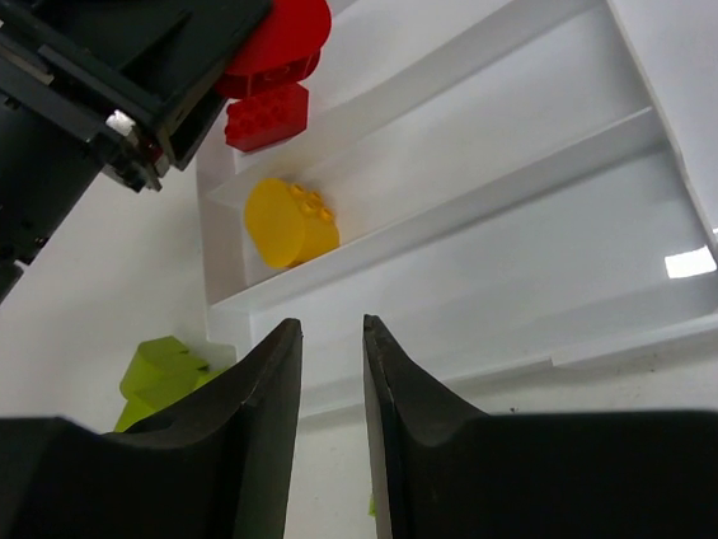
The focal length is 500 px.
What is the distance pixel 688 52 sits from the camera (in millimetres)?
212

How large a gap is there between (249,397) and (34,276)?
1.993 ft

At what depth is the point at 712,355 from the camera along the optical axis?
192 millimetres

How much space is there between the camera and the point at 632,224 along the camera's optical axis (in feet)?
0.697

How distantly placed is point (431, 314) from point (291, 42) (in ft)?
0.484

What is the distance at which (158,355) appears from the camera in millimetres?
338

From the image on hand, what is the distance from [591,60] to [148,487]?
0.837 ft

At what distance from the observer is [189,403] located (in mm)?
85

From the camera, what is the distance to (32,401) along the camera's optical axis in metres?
0.523

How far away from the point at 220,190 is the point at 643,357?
0.267 meters

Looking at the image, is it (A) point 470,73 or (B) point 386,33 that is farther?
(B) point 386,33

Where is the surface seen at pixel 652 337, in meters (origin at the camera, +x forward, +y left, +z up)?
(0.185, -0.107, -0.025)

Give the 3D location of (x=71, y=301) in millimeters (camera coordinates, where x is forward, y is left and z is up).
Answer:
(508, 295, -33)

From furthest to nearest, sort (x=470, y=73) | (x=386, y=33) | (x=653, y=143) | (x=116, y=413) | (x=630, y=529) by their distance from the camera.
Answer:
(x=116, y=413) > (x=386, y=33) > (x=470, y=73) > (x=653, y=143) > (x=630, y=529)

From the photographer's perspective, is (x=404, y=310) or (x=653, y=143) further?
(x=404, y=310)

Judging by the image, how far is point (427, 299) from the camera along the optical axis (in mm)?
265

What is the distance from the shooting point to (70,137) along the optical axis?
19.1 cm

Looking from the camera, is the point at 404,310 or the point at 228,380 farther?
the point at 404,310

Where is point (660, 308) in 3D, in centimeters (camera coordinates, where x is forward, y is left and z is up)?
(20.2, -12.0, -1.6)

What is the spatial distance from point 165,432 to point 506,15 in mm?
241

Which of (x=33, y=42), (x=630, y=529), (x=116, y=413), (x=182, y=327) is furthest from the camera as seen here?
(x=116, y=413)

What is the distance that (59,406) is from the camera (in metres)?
0.486

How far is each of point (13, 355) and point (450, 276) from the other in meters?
0.557
